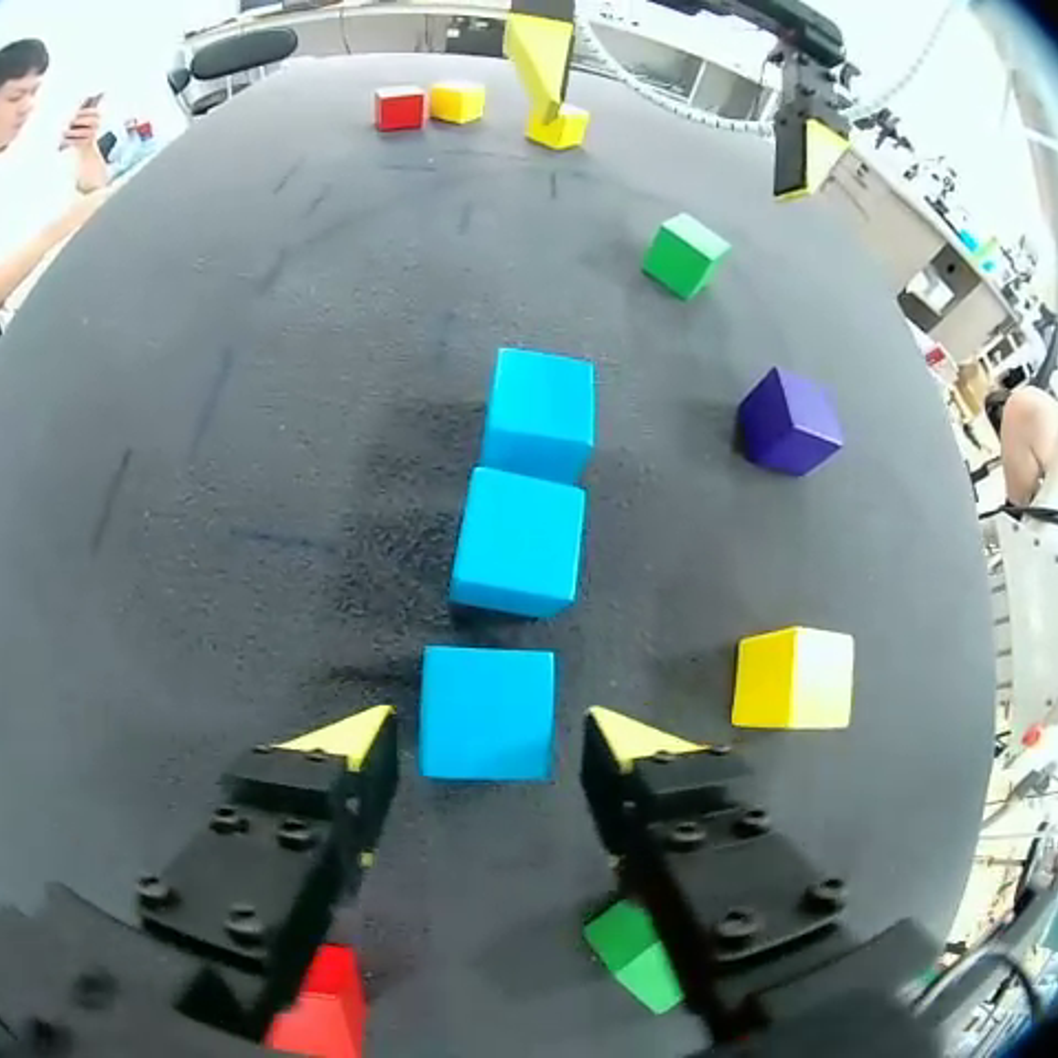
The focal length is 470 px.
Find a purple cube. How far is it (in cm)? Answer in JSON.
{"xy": [787, 417], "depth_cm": 14.2}
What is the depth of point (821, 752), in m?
0.13
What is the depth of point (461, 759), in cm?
9.6
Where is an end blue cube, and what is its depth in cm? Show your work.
Location: (543, 391)
Edges: (490, 406), (594, 425)
Apparent size = √((594 - 490)² + (425 - 406)²) = 106 px
Actual size ≈ 3.0 cm
Distance from the camera = focal length · actual size / apparent size = 470 · 3.0 / 106 = 13.3 cm
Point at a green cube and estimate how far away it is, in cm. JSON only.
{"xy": [684, 254], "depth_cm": 17.5}
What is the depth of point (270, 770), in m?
0.07
